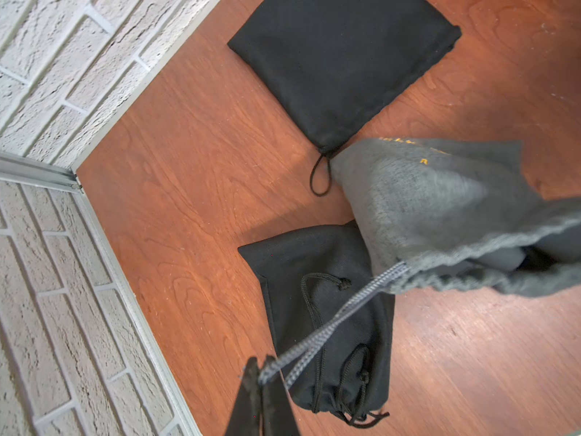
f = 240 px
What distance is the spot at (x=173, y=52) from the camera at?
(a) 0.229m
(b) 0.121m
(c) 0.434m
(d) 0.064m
c
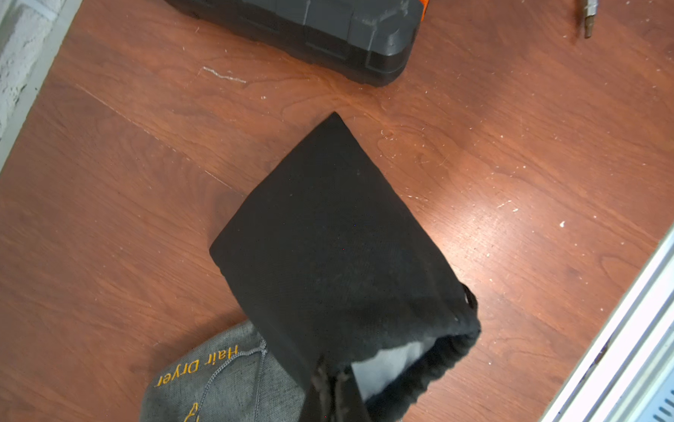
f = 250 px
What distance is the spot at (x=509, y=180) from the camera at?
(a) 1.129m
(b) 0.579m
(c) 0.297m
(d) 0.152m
c
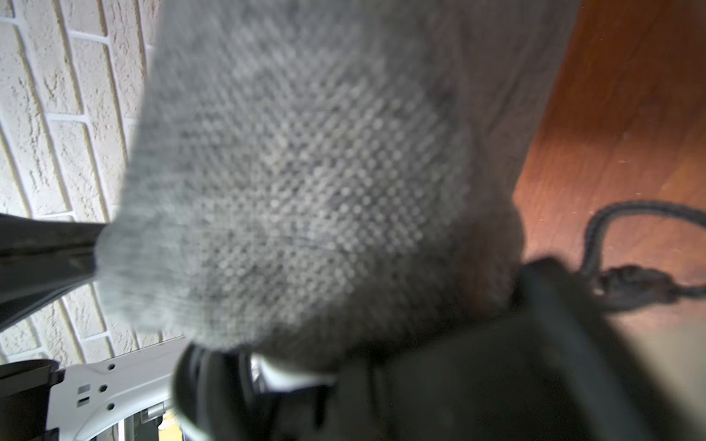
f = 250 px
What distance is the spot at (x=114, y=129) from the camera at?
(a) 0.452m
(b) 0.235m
a
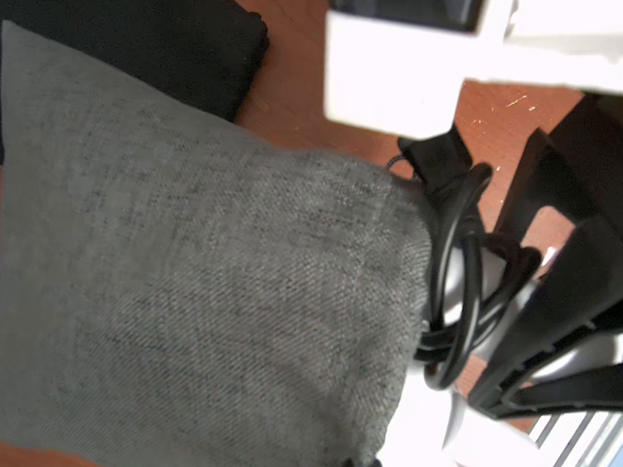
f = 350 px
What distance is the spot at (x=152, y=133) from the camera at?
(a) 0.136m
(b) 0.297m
a
